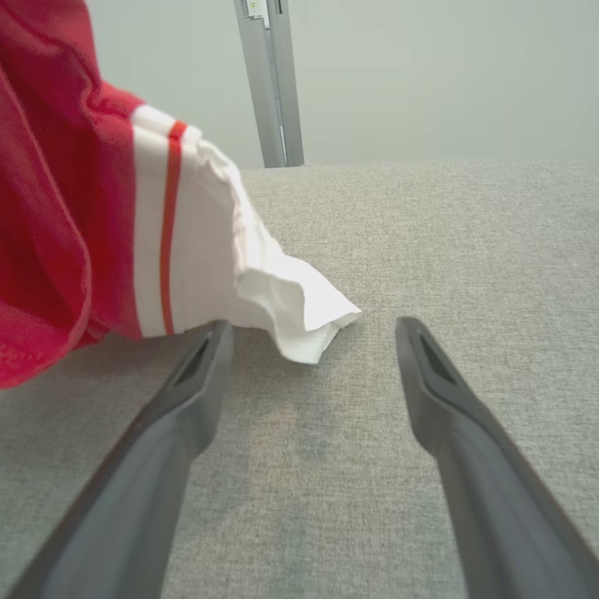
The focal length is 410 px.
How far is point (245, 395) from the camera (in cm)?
18.2
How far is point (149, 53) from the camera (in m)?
0.60
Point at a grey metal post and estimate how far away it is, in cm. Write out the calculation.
Position in the image: (268, 83)
Endpoints: (249, 85), (295, 80)
Span in the image = √((295 - 249)² + (85 - 80)²) = 46 px
Actual span ≈ 6.9 cm
Depth = focal length · actual span / span in the image = 410 · 6.9 / 46 = 61.5 cm
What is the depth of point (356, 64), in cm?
57.1
